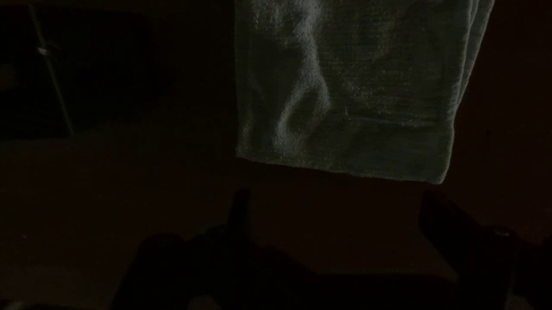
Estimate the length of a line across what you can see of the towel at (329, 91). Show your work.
Actual size ≈ 20.8 cm
Endpoints: (236, 91), (464, 91)
Apparent size = 464 - 236 = 228 px
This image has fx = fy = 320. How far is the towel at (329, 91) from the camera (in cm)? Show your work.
Depth = focal length * actual size / apparent size = 320 * 20.8 / 228 = 29.2 cm
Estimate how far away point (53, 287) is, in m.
0.445
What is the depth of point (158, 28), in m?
0.294
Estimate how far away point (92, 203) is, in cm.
38.2
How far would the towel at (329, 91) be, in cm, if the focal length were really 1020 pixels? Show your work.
Depth = focal length * actual size / apparent size = 1020 * 20.8 / 228 = 93.1 cm
